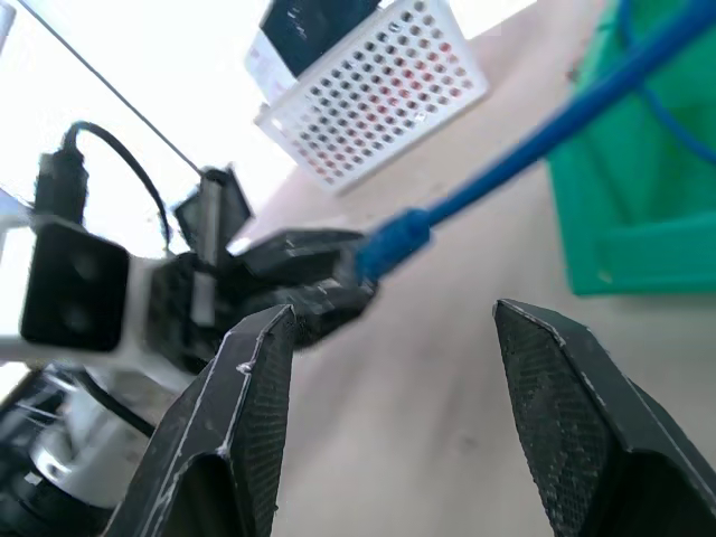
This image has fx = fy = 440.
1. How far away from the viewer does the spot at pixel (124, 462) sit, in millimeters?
About 246 mm.
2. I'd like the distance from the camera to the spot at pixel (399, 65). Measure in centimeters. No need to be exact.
About 47 cm.
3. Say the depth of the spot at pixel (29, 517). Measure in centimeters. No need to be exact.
About 24 cm.
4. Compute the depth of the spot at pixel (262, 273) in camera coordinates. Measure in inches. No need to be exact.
About 7 in.
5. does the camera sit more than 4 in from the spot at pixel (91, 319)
Yes.
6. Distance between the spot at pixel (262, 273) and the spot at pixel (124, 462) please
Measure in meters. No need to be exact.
About 0.16 m.
